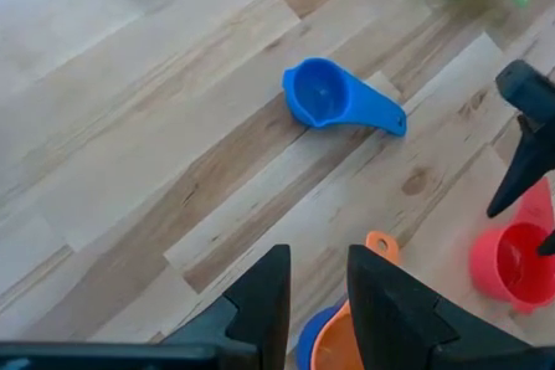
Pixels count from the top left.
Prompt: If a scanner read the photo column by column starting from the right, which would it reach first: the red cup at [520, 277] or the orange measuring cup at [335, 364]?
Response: the red cup

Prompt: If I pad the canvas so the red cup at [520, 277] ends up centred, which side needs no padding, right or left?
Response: left

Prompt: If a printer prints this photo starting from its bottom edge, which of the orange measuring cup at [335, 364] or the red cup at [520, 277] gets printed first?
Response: the orange measuring cup

